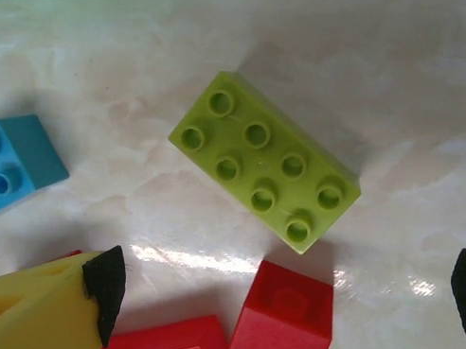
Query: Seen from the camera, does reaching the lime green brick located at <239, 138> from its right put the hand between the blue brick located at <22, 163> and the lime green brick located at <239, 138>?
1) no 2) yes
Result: 1
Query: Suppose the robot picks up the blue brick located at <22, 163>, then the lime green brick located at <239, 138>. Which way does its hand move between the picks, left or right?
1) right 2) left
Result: 1
